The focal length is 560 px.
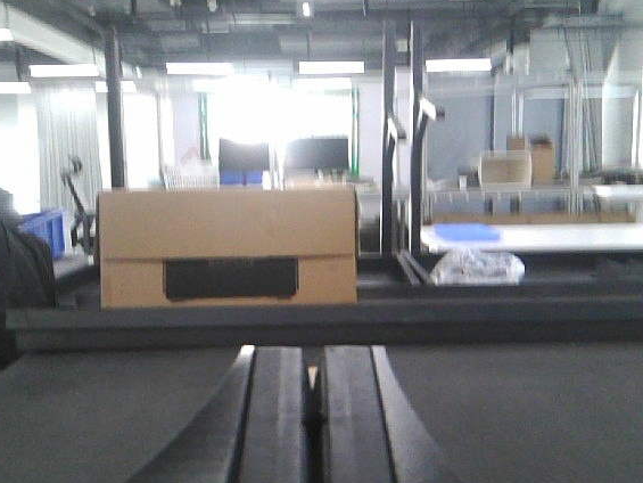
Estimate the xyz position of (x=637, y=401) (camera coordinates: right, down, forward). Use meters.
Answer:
(0.443, 0.224, 0.818)

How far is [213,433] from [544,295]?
4.409 feet

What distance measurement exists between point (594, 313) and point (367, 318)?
16.31 inches

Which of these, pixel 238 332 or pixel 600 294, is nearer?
pixel 238 332

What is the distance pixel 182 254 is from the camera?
1033 mm

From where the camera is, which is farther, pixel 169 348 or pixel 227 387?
pixel 169 348

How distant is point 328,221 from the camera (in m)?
1.038

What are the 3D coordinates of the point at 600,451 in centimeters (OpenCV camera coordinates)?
(33.0, 24.9, 69.2)

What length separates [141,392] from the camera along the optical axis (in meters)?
0.866

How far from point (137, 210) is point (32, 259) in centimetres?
45.8

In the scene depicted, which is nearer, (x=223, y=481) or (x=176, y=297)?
(x=223, y=481)

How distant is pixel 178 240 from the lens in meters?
1.029

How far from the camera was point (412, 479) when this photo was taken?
0.075 metres

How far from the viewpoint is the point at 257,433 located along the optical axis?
0.083 m

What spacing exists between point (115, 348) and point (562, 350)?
803mm

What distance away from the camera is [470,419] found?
77.3cm

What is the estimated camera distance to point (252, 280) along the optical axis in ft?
3.443

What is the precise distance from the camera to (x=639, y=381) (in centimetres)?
88.9

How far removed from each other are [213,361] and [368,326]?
28.7 centimetres

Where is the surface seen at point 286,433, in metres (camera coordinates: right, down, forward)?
(-0.005, 0.028, 0.083)

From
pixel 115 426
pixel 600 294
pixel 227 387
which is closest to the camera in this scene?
pixel 227 387

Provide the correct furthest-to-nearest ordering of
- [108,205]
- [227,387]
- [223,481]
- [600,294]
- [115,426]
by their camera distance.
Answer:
[600,294] → [108,205] → [115,426] → [227,387] → [223,481]

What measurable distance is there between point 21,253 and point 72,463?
2.418 feet
